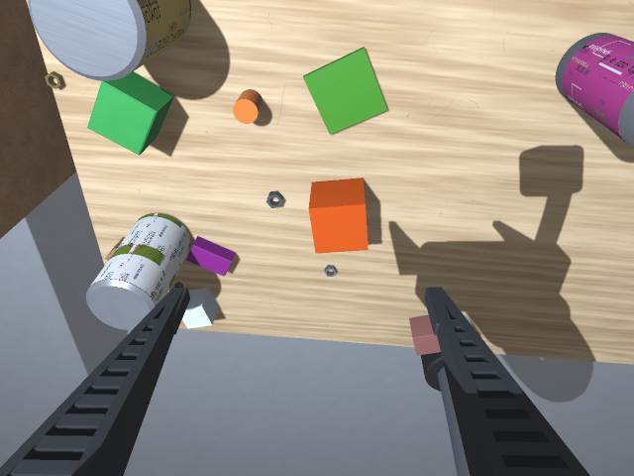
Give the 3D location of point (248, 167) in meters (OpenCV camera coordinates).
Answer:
(-0.072, -0.074, 0.445)

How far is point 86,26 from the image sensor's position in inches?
10.66

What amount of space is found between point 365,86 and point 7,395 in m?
2.29

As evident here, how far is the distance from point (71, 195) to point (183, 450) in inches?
57.91

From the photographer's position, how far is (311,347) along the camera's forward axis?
164.5 centimetres

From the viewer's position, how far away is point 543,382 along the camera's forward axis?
1699 mm

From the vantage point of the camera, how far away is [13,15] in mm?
740

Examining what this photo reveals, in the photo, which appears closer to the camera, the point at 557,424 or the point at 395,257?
the point at 395,257

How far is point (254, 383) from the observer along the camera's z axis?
1.79m

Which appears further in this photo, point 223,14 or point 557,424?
point 557,424

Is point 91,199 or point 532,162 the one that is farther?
point 91,199

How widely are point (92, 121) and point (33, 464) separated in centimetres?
34.8

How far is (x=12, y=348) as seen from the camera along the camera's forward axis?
1.74 metres

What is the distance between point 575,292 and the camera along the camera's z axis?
0.52m

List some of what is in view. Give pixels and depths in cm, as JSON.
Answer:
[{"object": "tile", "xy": [346, 91], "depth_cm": 38.9}, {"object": "cube", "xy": [130, 111], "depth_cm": 36.6}, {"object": "block", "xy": [338, 215], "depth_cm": 41.0}, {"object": "can", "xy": [109, 33], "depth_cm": 27.3}, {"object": "cylinder", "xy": [248, 106], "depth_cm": 37.8}, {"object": "nut", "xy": [272, 202], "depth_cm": 46.4}]

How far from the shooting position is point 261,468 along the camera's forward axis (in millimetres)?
2210

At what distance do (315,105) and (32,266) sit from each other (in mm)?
1467

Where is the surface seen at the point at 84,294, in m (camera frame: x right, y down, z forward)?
(-0.839, 0.202, 1.535)
